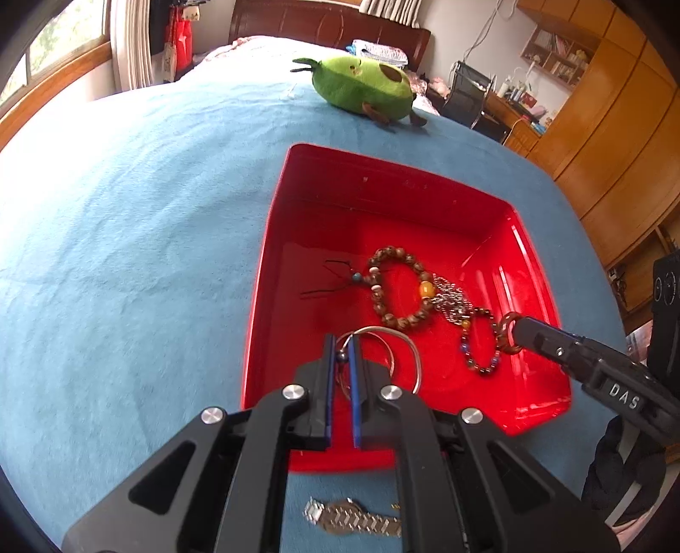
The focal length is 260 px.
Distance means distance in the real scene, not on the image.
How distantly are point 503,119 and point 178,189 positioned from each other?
2.584 metres

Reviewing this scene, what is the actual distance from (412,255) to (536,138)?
2196 millimetres

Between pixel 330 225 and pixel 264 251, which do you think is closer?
pixel 264 251

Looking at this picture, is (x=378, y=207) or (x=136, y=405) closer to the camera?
(x=136, y=405)

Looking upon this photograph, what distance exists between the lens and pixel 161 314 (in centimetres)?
16.6

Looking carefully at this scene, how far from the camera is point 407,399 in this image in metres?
0.074

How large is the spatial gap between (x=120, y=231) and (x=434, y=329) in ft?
1.036

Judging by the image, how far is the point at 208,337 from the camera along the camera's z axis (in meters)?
0.169

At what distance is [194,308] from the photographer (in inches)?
6.93

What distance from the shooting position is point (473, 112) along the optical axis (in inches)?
63.78

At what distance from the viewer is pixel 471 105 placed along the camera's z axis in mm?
1621

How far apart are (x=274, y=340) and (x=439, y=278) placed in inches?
6.52

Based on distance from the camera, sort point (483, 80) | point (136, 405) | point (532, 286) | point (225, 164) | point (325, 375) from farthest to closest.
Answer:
point (483, 80) → point (225, 164) → point (532, 286) → point (136, 405) → point (325, 375)

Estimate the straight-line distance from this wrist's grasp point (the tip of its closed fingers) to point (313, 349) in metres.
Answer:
0.061

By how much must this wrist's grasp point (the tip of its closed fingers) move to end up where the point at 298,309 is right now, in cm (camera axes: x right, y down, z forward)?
(-3.3, -1.2, 6.8)

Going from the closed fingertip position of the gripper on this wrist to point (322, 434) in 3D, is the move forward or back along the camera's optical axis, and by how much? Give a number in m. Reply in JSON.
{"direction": "back", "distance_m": 0.065}

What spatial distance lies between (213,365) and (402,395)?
0.459 feet

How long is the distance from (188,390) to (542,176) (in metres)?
0.907

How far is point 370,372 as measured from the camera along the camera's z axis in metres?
0.090

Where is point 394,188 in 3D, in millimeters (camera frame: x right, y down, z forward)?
(51, -89, 242)

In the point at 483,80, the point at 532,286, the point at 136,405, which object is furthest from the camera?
the point at 483,80

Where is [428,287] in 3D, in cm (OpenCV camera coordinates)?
(7.8, 0.8, 22.8)

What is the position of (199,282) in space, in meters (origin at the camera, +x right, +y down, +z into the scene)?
(-0.113, 0.003, 0.187)

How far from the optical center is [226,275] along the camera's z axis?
7.71 inches

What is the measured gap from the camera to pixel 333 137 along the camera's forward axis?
330 mm

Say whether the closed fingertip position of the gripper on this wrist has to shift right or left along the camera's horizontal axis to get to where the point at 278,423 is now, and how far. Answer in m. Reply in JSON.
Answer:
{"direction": "left", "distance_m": 0.018}

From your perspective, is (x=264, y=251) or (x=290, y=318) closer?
(x=264, y=251)
